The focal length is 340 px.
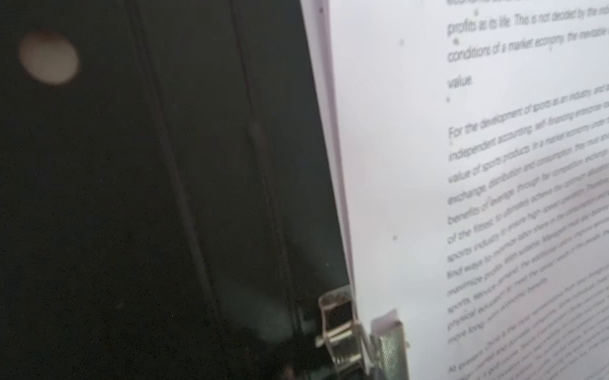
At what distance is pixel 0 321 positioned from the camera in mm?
66

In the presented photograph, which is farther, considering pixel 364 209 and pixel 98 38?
pixel 364 209

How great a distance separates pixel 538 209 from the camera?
126 millimetres

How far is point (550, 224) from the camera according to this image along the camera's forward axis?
0.131 m

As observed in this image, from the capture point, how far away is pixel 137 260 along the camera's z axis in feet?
0.243

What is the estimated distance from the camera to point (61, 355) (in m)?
0.071

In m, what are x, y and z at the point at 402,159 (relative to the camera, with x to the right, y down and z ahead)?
(0.029, -0.008, 0.095)

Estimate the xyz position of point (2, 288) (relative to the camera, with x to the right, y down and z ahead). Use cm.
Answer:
(-5.5, 1.7, 6.5)

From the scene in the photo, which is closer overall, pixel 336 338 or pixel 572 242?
pixel 336 338

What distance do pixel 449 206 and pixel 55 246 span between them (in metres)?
0.102

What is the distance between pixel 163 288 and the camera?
0.253 feet

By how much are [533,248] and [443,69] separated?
0.085 metres

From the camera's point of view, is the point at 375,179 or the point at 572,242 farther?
the point at 572,242

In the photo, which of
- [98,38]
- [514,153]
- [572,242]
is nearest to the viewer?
[98,38]

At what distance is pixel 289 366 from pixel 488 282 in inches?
3.23

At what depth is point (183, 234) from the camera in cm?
7.7

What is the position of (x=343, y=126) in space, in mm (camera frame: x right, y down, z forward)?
(10, -15, 87)

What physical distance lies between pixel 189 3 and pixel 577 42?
0.430 feet

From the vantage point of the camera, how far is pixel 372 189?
9.4cm

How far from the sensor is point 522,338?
141 mm

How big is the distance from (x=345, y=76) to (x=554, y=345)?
16.2 centimetres

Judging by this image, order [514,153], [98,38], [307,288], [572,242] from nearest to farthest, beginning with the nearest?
[98,38] < [307,288] < [514,153] < [572,242]

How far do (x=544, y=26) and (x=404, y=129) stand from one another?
2.51 inches
